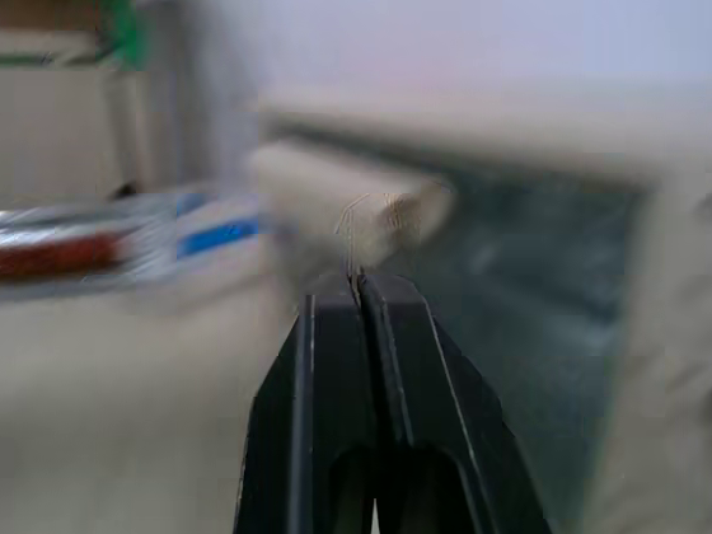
- If I'm looking through this camera, how far away is the surface at 352,351 (centimetres)? A rough figure will do.
- ~7 cm
- Give me the range from the camera to the surface at 379,389. In centimetres, please. A rough figure will do.
- ~7 cm
- What depth would a depth sensor at the camera report for the surface at 95,17 (centimetres)? A rough figure will do.
- ~79 cm
- the surface at 385,364 vs the surface at 83,76, which is further away
- The surface at 83,76
- How far is the surface at 404,510 from where the picture was taken (centimetres)? A rough figure will do.
- ~6 cm
- From this vantage point, how far off is the surface at 376,362 (centimetres)? A rough figure will do.
- ~7 cm
- How far off is the surface at 379,389 from the surface at 95,17 (centimetres)? A rough figure will do.
- ~94 cm
